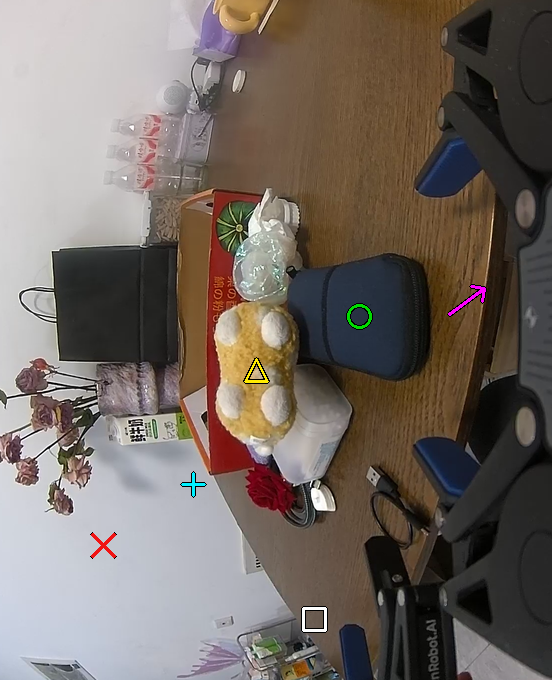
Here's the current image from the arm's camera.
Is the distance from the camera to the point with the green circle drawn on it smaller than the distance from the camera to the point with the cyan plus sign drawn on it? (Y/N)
Y.
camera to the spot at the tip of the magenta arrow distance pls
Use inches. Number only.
6.4
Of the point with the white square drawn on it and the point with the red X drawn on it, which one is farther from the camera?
point with the red X drawn on it
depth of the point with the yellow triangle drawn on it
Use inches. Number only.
9.7
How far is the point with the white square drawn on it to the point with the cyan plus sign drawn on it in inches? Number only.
30.9
